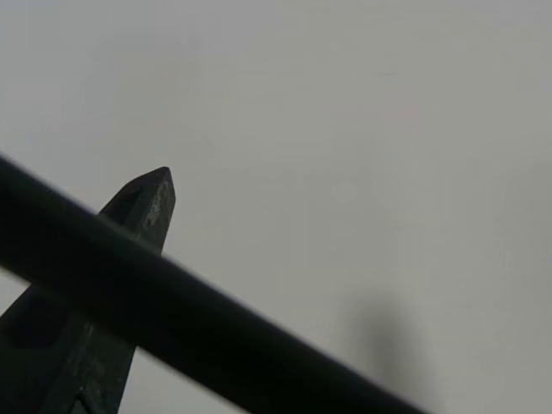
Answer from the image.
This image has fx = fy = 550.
[request] From where the camera stands, is point 313,229 or point 115,123 closer?
[reply] point 313,229
[request] From where the camera stands, is point 272,30 or point 331,121 closer?
[reply] point 331,121
[request] Point 533,8: more than 29in from the lens or not?
[reply] no
[request] what is distance between point 313,229 and point 272,30
No need to be exact.
[reply] 8in
[request] distance camera point 148,101
No need to be exact.
[reply] 15in
